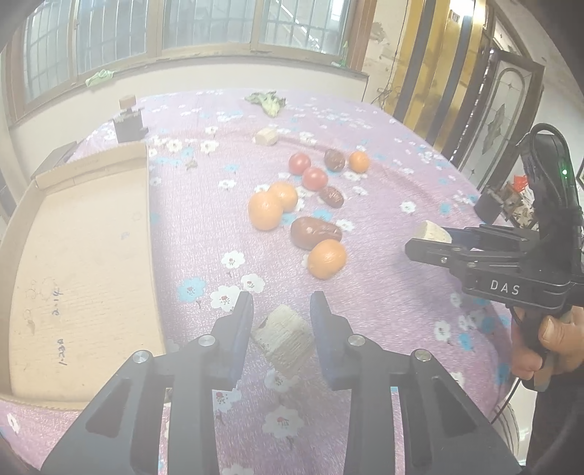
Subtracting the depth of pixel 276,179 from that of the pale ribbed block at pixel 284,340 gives -182 mm.
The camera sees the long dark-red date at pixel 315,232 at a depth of 191 mm.
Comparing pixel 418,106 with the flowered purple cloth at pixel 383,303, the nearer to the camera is the flowered purple cloth at pixel 383,303.
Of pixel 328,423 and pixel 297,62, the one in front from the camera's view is pixel 328,423.
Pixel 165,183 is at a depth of 251 mm.
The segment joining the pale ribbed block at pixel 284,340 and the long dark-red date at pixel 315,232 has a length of 112 mm.
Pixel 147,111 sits 449 mm from the camera.
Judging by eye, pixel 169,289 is 162 mm from the camera.
